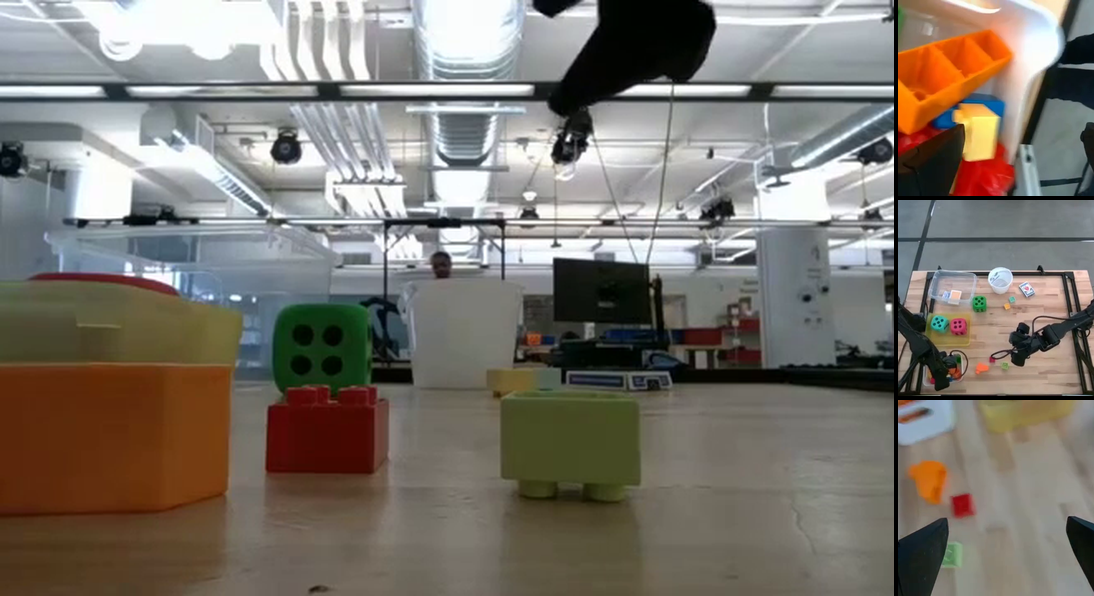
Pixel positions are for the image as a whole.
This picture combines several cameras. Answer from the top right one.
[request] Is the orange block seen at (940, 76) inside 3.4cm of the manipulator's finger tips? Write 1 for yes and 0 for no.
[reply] 0
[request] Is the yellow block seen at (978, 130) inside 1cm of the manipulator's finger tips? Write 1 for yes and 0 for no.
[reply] 0
